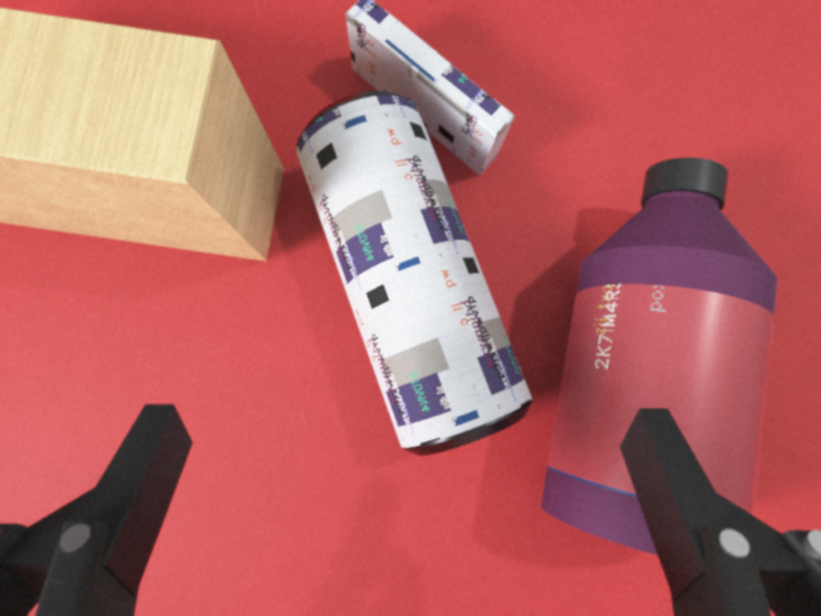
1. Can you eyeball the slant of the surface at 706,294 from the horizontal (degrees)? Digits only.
9
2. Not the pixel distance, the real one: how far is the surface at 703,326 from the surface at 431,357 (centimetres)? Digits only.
9
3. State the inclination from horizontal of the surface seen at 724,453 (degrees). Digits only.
11
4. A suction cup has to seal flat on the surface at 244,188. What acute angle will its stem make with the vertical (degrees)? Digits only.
90
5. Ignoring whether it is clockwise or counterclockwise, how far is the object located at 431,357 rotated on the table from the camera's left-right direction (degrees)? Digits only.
70
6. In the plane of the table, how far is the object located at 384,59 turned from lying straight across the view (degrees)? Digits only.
41
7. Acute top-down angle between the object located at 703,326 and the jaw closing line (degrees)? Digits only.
78
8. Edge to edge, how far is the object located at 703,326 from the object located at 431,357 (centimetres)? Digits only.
1
